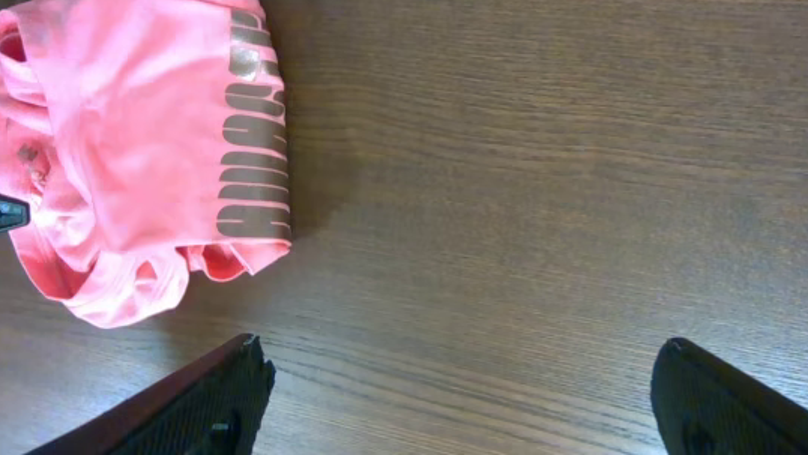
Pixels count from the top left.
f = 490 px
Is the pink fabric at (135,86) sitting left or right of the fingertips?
left
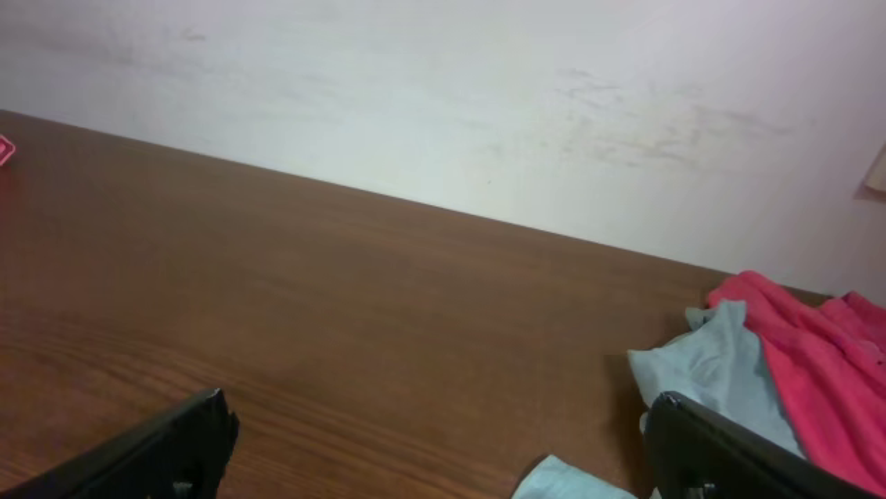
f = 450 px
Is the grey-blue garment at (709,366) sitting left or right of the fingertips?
right
